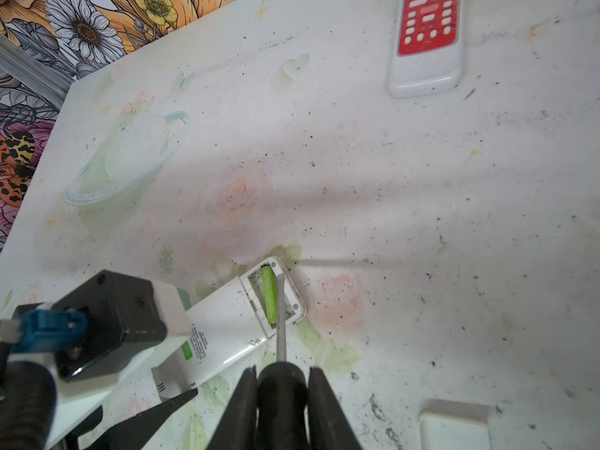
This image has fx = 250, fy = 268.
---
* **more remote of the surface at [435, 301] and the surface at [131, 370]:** the surface at [435, 301]
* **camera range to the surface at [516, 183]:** 18.5 centimeters
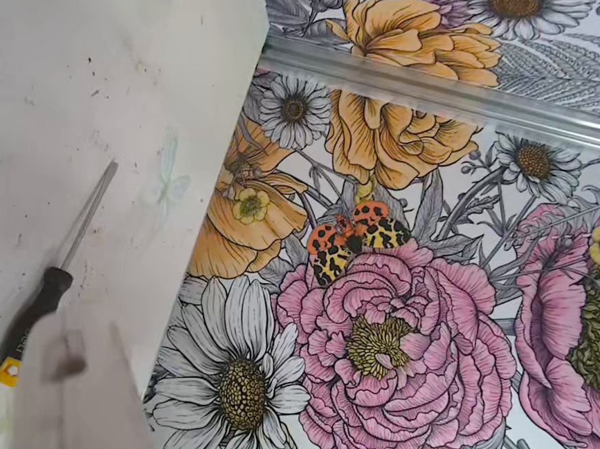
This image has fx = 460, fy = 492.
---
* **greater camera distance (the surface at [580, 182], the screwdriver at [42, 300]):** the surface at [580, 182]
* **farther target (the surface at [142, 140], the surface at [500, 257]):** the surface at [500, 257]
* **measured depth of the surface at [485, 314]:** 74.3 centimeters
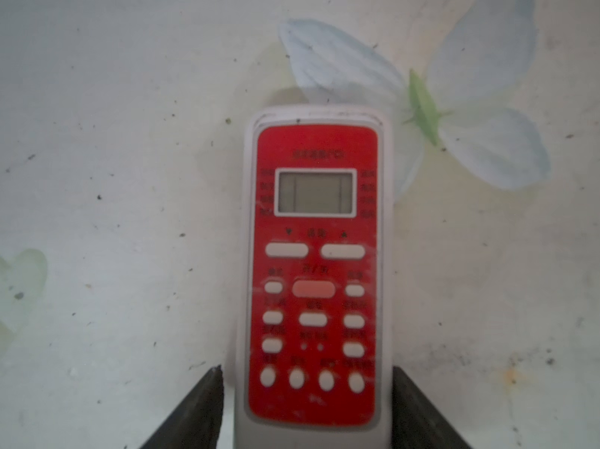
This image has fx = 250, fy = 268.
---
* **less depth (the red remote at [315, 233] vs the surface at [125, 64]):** the red remote at [315, 233]
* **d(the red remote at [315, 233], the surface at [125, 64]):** 11.2 centimeters
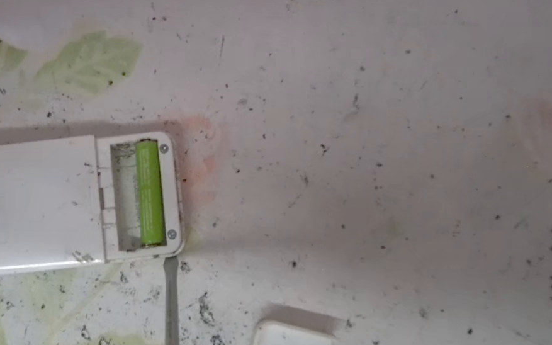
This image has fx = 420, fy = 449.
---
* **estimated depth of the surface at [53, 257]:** 16.7 centimeters
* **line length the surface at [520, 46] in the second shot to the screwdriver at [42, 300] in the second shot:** 60.5 centimeters
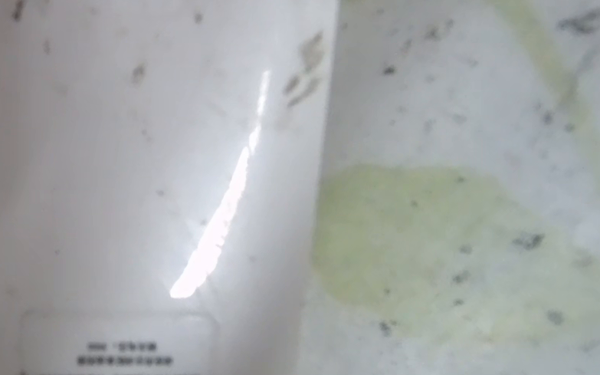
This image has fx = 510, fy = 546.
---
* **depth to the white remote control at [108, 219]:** 6.7 centimeters
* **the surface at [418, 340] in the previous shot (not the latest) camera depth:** 21.4 centimeters
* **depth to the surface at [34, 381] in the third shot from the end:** 10.5 centimeters
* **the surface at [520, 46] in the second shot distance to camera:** 63.0 centimeters
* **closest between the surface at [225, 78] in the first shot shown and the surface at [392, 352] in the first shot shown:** the surface at [392, 352] in the first shot shown
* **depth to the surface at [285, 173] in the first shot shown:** 25.9 centimeters
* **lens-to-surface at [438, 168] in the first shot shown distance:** 20.7 centimeters
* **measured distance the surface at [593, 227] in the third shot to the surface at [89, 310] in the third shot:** 20.7 centimeters
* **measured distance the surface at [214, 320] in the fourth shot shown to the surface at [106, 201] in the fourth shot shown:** 7.3 centimeters
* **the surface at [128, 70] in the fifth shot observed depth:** 6.6 centimeters
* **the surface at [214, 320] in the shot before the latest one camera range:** 19.4 centimeters
